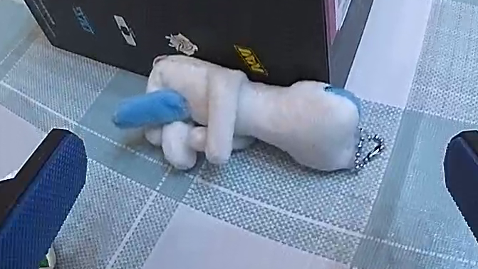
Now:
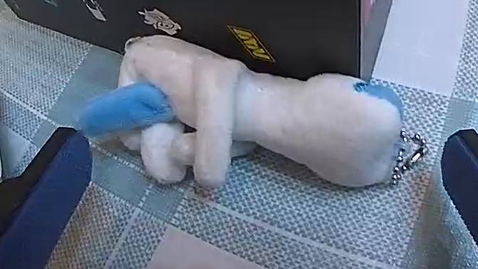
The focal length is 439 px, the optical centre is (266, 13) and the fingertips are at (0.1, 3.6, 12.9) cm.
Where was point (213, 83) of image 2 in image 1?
[222, 86]
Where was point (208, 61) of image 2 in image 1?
[218, 71]
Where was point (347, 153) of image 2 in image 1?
[320, 141]
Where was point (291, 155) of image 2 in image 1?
[277, 144]
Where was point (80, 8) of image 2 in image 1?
[115, 35]
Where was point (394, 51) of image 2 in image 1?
[361, 75]
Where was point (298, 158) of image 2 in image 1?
[283, 147]
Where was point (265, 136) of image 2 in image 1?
[259, 130]
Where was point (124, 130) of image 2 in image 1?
[150, 126]
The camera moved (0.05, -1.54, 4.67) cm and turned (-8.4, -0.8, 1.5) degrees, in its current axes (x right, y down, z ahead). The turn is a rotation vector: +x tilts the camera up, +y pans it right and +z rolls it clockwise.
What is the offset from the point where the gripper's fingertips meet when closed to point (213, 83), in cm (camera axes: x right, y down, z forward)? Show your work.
In image 1: (222, 86)
Lens distortion: small
Corrected for the turn = (222, 86) rotated by (8.4, 0.8, -1.5) degrees = (230, 22)
Shift in y = 22 - 83 = -61 px
Pixels from centre = 22 - 13 = 9 px
Depth = (focal length * move down - pixels from centre * move ahead) / shift = (439 * (-1.54) - 9 * 4.67) / (-61) = (-676.06 - 42.03) / (-61) = -718.09 / (-61) = 11.8 cm
Right of the camera = (x - centre x) * depth / focal length = (213 - 266) * 11.8 / 439 = -1.4 cm
Down from the camera = (y - centre y) * depth / focal length = (83 - 13) * 11.8 / 439 = 1.9 cm
From the fingertips = (right, down, depth) - fingertips = (-1.4, 1.9, 11.8) - (0.1, 3.6, 12.9) = (-1.5, -1.7, -1.1) cm
Is that point where the fingertips would close? no
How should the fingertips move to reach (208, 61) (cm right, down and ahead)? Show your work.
In image 1: (218, 71)
Lens distortion: small
Corrected for the turn = (218, 71) rotated by (8.4, 0.8, -1.5) degrees = (225, 7)
Shift in y = 7 - 61 = -54 px
Pixels from centre = 7 - 13 = -6 px
Depth = (focal length * move down - pixels from centre * move ahead) / shift = (439 * (-1.54) - (-6) * 4.67) / (-54) = (-676.06 - (-28.02)) / (-54) = -648.04 / (-54) = 12.0 cm
Right of the camera = (x - centre x) * depth / focal length = (208 - 266) * 12.0 / 439 = -1.6 cm
Down from the camera = (y - centre y) * depth / focal length = (61 - 13) * 12.0 / 439 = 1.3 cm
From the fingertips = (right, down, depth) - fingertips = (-1.6, 1.3, 12.0) - (0.1, 3.6, 12.9) = (-1.7, -2.3, -0.9) cm
Is that point where the fingertips would close? no
